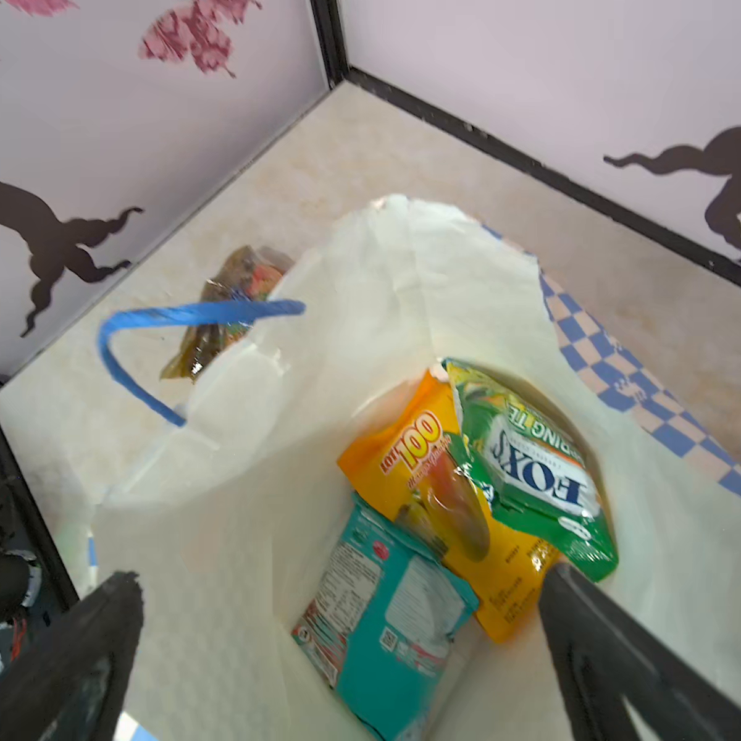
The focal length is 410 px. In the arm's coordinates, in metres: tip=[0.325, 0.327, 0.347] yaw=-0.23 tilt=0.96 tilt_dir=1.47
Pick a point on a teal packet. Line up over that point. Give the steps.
Teal packet: pixel (379, 623)
Spot straight below the gripper: (407, 592)
Gap right in the image ≈ -0.024 m
Gap up in the image ≈ -0.023 m
Image right, in the arm's axes = (cos(yaw), sin(yaw)) = (cos(-0.23), sin(-0.23)) = (0.974, -0.228)
Image up, in the arm's axes = (-sin(yaw), cos(yaw)) = (0.228, 0.974)
Move = gap right × image right + gap up × image up = -0.024 × (0.974, -0.228) + (-0.023) × (0.228, 0.974) = (-0.029, -0.017) m
Target = tip + move = (0.325, 0.327) + (-0.029, -0.017) = (0.296, 0.310) m
Distance to move = √((-0.029)² + (-0.017)²) = 0.034 m
Lined up to begin with (within 0.02 m)? 0.034 ≥ 0.02, so no
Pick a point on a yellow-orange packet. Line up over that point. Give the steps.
Yellow-orange packet: pixel (404, 474)
Spot straight below the gripper: (407, 592)
Gap right in the image ≈ 0.003 m
Gap up in the image ≈ 0.088 m
Image right, in the arm's axes = (cos(yaw), sin(yaw)) = (cos(-0.23), sin(-0.23)) = (0.974, -0.228)
Image up, in the arm's axes = (-sin(yaw), cos(yaw)) = (0.228, 0.974)
Move = gap right × image right + gap up × image up = 0.003 × (0.974, -0.228) + 0.088 × (0.228, 0.974) = (0.023, 0.085) m
Target = tip + move = (0.325, 0.327) + (0.023, 0.085) = (0.348, 0.412) m
Distance to move = √(0.023² + 0.085²) = 0.088 m
Lined up to begin with (within 0.02 m)? 0.088 ≥ 0.02, so no
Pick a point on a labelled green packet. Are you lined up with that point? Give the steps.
Labelled green packet: pixel (519, 456)
Spot straight below the gripper: (407, 592)
Gap right in the image ≈ 0.085 m
Gap up in the image ≈ 0.076 m
Image right, in the arm's axes = (cos(yaw), sin(yaw)) = (cos(-0.23), sin(-0.23)) = (0.974, -0.228)
Image up, in the arm's axes = (-sin(yaw), cos(yaw)) = (0.228, 0.974)
Move = gap right × image right + gap up × image up = 0.085 × (0.974, -0.228) + 0.076 × (0.228, 0.974) = (0.100, 0.055) m
Target = tip + move = (0.325, 0.327) + (0.100, 0.055) = (0.425, 0.382) m
Distance to move = √(0.100² + 0.055²) = 0.114 m
Lined up (within 0.02 m)? 0.114 ≥ 0.02, so no
